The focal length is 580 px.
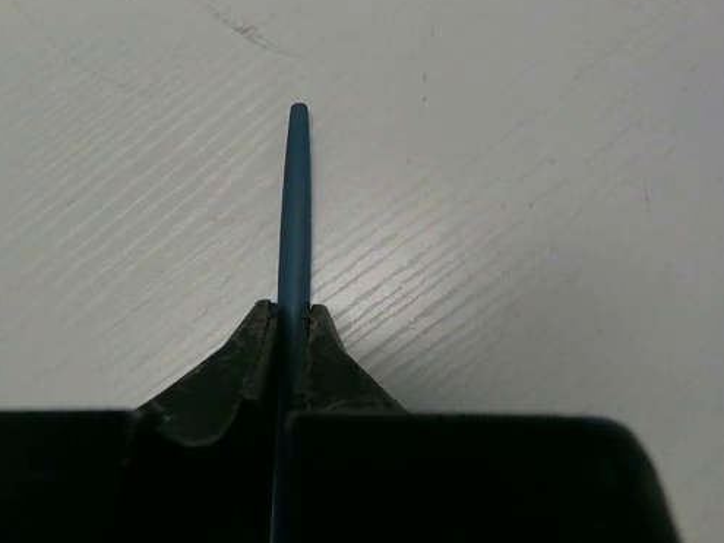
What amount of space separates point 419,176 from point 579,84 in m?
0.052

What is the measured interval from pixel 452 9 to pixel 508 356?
0.322ft

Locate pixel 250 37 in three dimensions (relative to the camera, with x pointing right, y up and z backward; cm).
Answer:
(-3.2, 6.8, -16.3)

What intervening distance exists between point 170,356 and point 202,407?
0.235 ft

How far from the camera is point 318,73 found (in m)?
0.161

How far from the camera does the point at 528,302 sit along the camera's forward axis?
0.489ft

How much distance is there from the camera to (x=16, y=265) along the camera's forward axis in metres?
0.150

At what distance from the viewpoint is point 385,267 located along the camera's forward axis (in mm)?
151

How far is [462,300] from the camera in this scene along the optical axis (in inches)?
5.87

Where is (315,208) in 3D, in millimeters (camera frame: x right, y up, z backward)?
(-13, 17, -153)

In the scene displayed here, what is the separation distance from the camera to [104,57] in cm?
16.2

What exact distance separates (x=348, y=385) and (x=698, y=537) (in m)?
0.102

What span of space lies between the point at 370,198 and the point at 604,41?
7.9 cm

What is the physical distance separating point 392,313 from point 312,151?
0.162 ft

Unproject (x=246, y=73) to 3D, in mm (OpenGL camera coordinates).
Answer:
(-33, 57, -161)

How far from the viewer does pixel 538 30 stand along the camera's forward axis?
163 millimetres

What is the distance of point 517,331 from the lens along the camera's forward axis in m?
0.148

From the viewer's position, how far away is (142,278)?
0.491 ft
